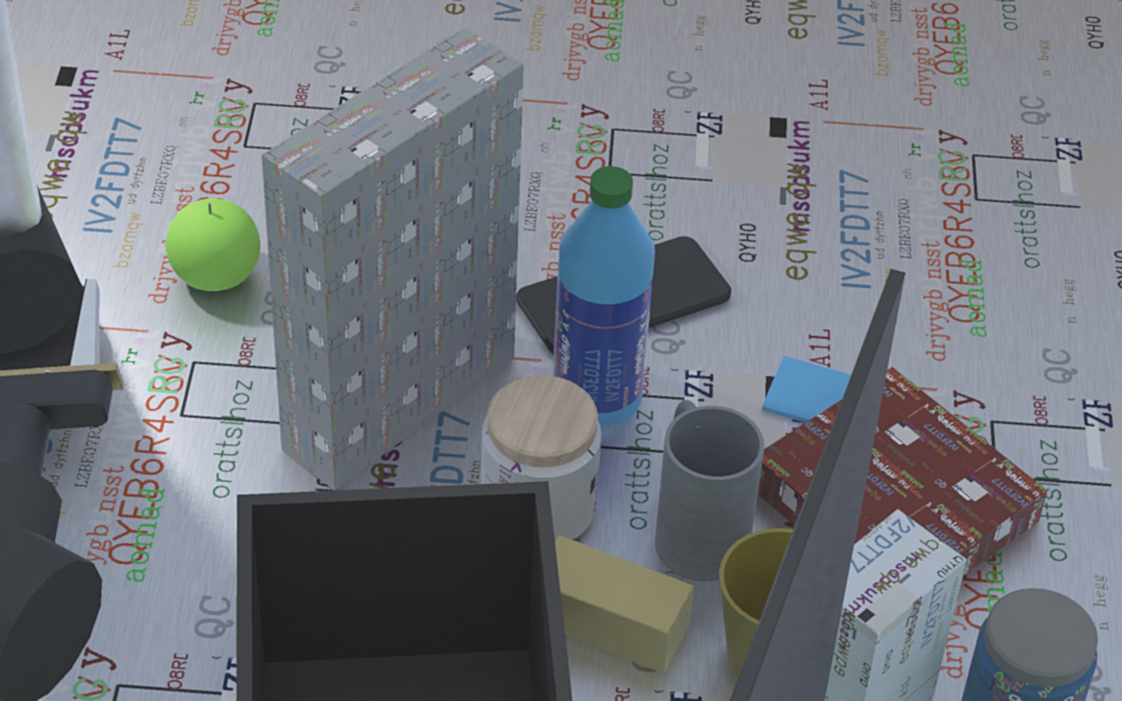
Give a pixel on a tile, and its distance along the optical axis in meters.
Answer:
[804, 389], 1.909 meters

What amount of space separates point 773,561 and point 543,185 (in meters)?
0.475

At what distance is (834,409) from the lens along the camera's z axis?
1852mm

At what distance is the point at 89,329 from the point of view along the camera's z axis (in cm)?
152.9

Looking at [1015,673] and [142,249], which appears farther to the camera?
[142,249]

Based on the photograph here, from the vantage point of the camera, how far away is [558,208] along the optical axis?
2.046 meters

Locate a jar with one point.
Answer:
[546, 445]

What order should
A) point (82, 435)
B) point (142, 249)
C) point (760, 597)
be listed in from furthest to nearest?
point (142, 249) > point (82, 435) > point (760, 597)

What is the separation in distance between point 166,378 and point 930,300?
0.603 metres

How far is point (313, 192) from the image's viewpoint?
162.1cm

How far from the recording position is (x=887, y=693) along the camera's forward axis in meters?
1.626

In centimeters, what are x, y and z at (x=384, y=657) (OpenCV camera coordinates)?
(-12.1, 21.1, 172.1)

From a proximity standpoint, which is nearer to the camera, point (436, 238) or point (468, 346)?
point (436, 238)

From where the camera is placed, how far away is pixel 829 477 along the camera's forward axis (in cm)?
119.2

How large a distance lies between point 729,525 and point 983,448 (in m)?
0.217

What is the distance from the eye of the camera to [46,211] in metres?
1.842

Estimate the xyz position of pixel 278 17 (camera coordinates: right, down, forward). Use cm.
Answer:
(-24.9, -29.4, 220.4)

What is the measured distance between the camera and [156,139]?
2.086m

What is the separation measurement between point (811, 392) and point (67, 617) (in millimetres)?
700
